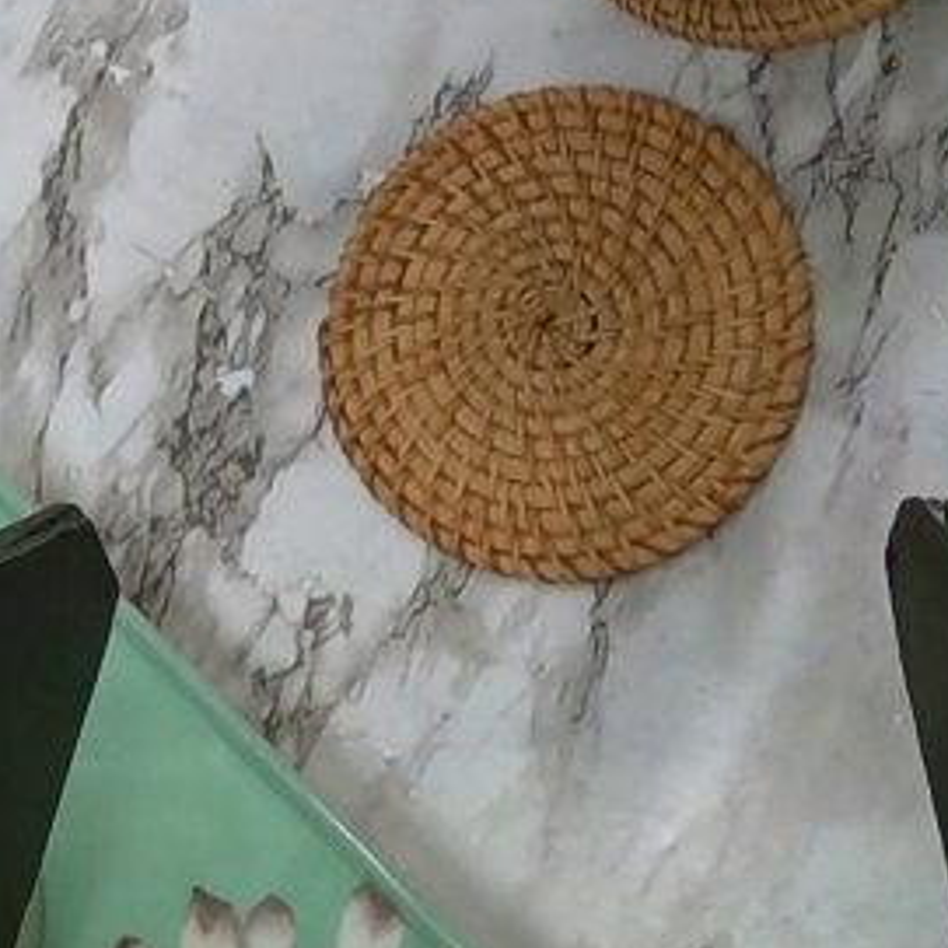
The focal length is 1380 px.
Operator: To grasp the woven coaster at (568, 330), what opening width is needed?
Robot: Approximately 0.107m.
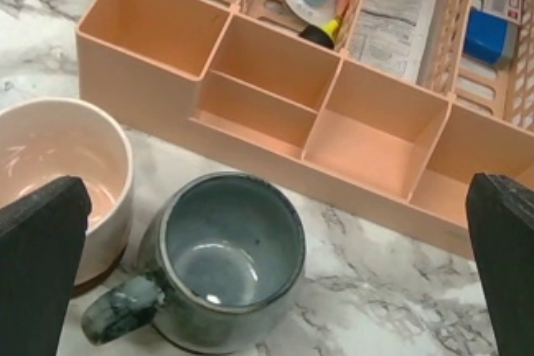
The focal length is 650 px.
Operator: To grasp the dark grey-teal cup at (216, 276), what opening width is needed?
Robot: Approximately 0.086m.
